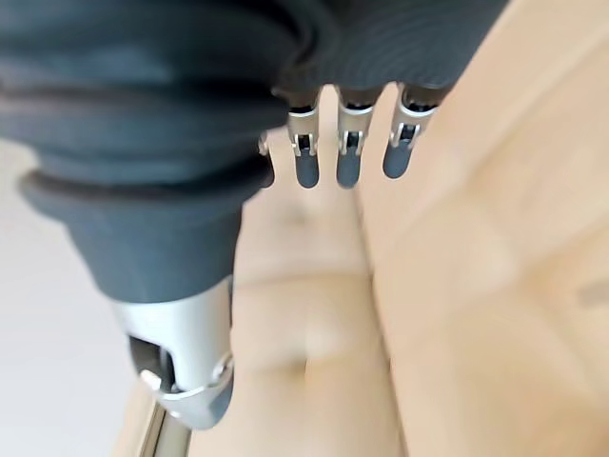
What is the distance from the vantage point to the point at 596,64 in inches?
13.62

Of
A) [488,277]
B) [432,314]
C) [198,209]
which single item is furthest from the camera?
[432,314]

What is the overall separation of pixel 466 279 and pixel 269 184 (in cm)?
45.1

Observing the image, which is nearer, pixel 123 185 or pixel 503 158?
pixel 123 185

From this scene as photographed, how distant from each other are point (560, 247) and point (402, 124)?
1.074 ft

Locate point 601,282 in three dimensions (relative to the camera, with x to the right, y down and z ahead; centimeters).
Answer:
(30.9, 3.8, 29.6)

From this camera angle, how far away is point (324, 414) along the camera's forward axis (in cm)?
47.9

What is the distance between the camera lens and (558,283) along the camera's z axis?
332mm

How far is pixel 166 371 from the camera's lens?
9.1 centimetres

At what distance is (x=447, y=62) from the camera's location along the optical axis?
7.4 cm

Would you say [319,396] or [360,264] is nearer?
[319,396]

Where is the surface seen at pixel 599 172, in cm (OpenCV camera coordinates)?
(33.2, -7.7, 31.9)

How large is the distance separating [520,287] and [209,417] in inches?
16.02

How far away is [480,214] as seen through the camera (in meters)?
0.443

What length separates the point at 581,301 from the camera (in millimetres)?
308

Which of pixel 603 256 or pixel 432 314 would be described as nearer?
pixel 603 256

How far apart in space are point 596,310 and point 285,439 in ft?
1.375

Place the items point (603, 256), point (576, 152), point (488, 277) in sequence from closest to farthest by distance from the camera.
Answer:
point (603, 256)
point (576, 152)
point (488, 277)

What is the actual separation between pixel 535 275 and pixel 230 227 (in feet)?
1.361

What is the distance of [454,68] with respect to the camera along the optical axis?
7.7 centimetres

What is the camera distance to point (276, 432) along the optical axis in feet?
1.522

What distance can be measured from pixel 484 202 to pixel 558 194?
0.305 ft

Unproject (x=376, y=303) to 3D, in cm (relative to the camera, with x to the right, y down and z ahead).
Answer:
(17.4, 12.0, 61.1)
